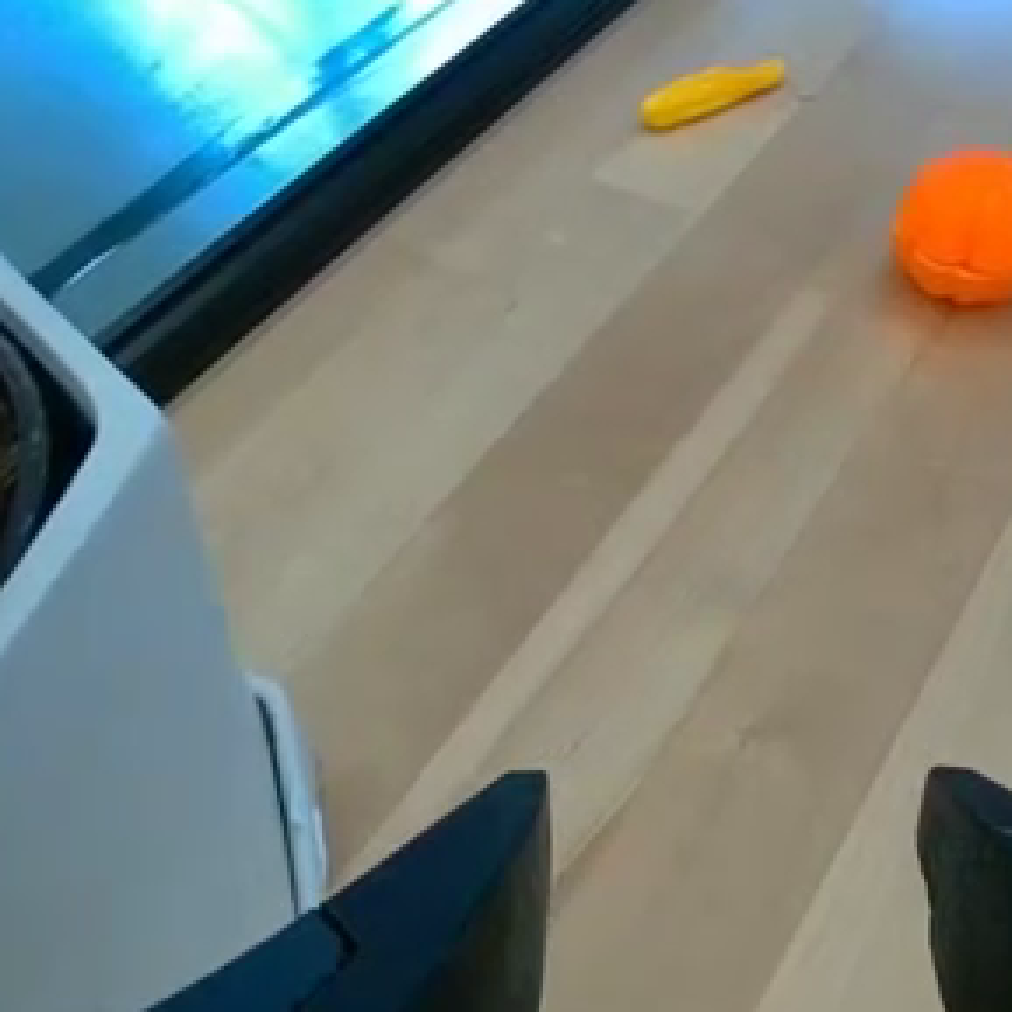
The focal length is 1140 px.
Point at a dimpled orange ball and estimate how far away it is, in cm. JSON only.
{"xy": [978, 232], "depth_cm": 34.7}
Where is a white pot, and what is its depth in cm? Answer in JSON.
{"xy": [68, 845], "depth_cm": 14.6}
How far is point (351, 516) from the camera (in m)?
0.318
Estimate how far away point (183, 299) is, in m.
0.350
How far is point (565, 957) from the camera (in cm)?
24.2
